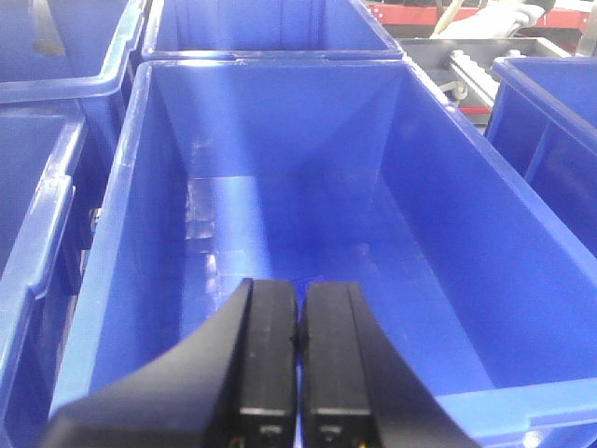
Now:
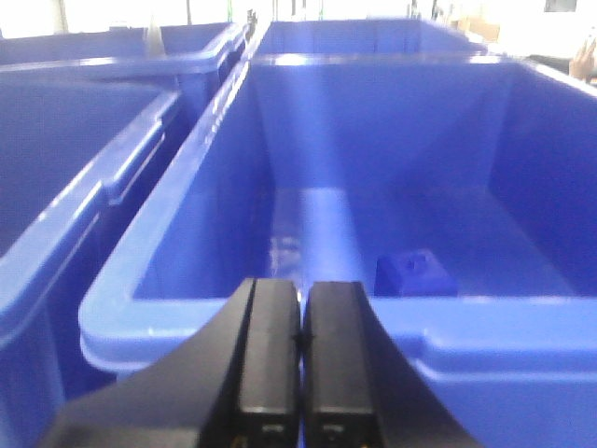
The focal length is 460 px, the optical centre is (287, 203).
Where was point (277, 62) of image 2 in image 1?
[181, 61]
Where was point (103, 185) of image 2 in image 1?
[28, 287]
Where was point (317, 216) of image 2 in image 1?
[229, 210]
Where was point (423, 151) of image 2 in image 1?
[325, 142]
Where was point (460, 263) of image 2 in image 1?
[350, 257]
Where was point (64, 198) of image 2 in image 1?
out of view
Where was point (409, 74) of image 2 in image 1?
[310, 74]
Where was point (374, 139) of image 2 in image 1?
[280, 132]
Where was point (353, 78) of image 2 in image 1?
[257, 78]
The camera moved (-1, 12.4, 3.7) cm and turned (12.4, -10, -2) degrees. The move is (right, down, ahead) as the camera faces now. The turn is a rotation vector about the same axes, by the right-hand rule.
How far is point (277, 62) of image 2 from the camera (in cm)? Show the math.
Same point in image 1: (181, 61)
Lens distortion: small
Without the rotation = (181, 61) rotated by (-12.4, 10, 2) degrees = (269, 165)
Shift in y = 165 - 62 = 103 px
Pixels from centre = 165 - 203 = -38 px
Depth = (focal length * move down - pixels from centre * move ahead) / shift = (460 * 12.4 - (-38) * 3.7) / 103 = (5704 - (-140.6)) / 103 = 5844.6 / 103 = 56.7 cm
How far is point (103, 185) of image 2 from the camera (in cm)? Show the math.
Same point in image 1: (28, 287)
Lens distortion: small
Without the rotation = (28, 287) rotated by (-12.4, 10, 2) degrees = (109, 377)
Shift in y = 377 - 185 = 192 px
Pixels from centre = 377 - 203 = 174 px
Depth = (focal length * move down - pixels from centre * move ahead) / shift = (460 * 12.4 - 174 * 3.7) / 192 = (5704 - 643.8) / 192 = 5060.2 / 192 = 26.4 cm
